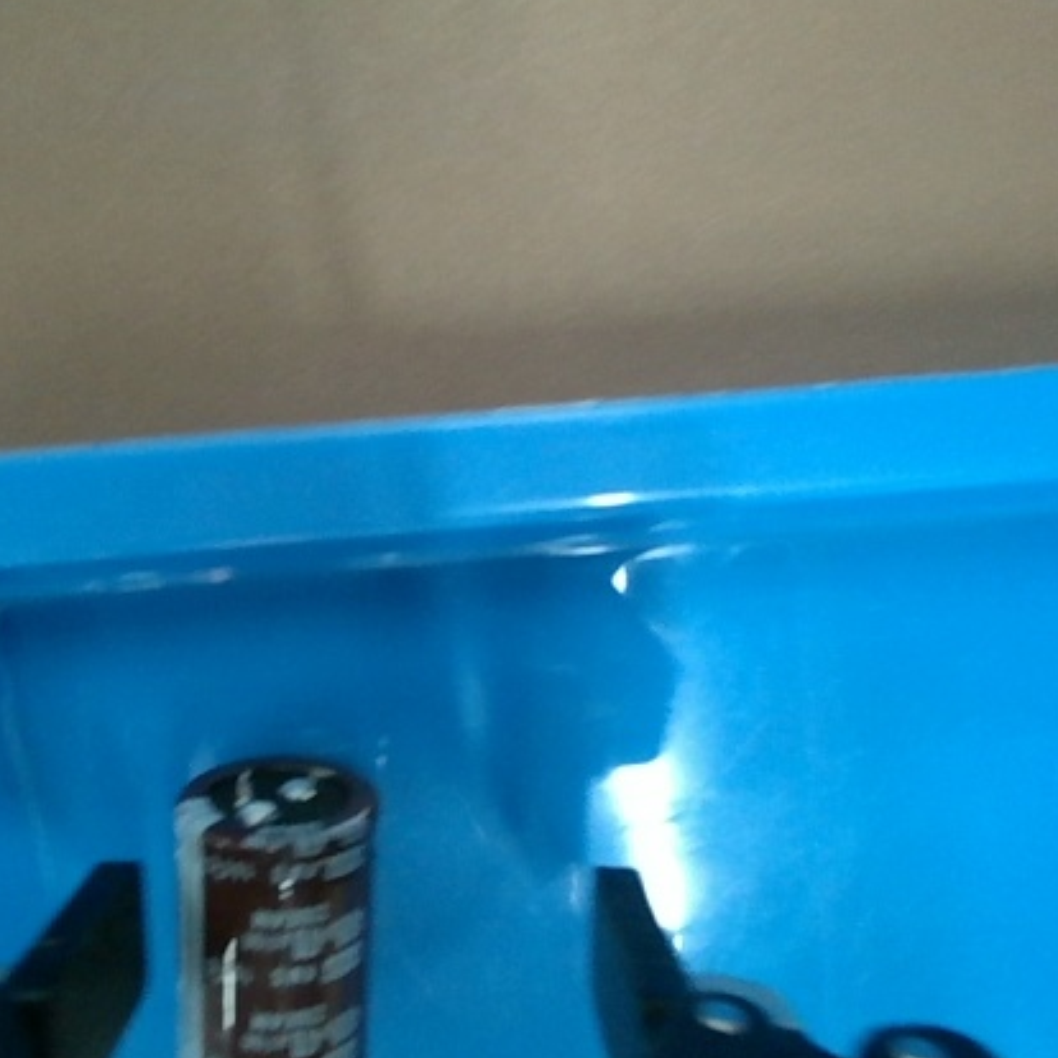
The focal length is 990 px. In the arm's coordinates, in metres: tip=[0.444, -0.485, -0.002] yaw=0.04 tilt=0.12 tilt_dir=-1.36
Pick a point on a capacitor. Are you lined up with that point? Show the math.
Capacitor: at (274, 834)
Going straight down, the gripper lands at: (365, 945)
Error right in the picture ~ -0.011 m
Error up in the picture ~ 0.030 m
Picture right, in the arm's axes = (cos(yaw), sin(yaw)) = (cos(0.04), sin(0.04)) = (0.999, 0.040)
Picture up, in the arm's axes = (-sin(yaw), cos(yaw)) = (-0.040, 0.999)
Move = error right * picture right + error up * picture up = -0.011 * (0.999, 0.040) + 0.030 * (-0.040, 0.999) = (-0.012, 0.030) m
Target = tip + move = (0.444, -0.485) + (-0.012, 0.030) = (0.432, -0.455) m
Length of the move = sqrt((-0.012)**2 + 0.030**2) = 0.032 m
Lined up (within 0.02 m)? 0.032 >= 0.02, so no
